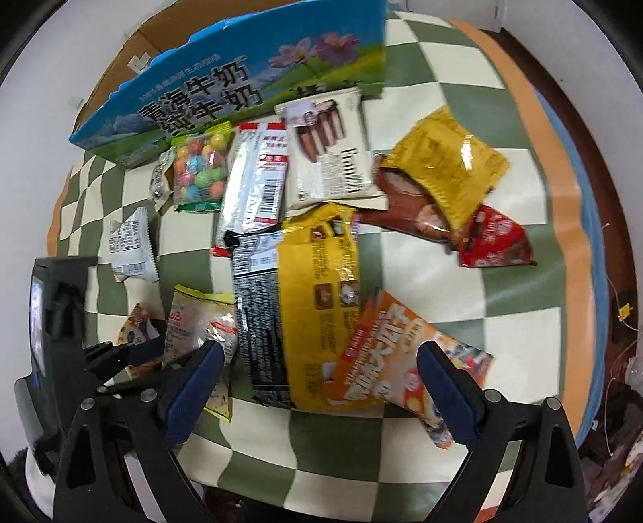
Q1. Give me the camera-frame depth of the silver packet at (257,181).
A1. About 7.4 in

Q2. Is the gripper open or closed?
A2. It's open.

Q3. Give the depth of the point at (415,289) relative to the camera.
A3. About 6.7 in

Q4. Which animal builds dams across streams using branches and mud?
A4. The beaver

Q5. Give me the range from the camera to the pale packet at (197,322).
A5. About 7.4 in

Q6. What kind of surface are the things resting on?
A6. A round table with a checkered covering

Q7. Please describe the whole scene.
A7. An assortment of colourful packets, many of them snacks or sweets, is spread over a green and cream checkered surface. A blue box with Chinese characters and flowers printed on it sits behind them, and two dark gripper jaws with blue pads reach in from the bottom.

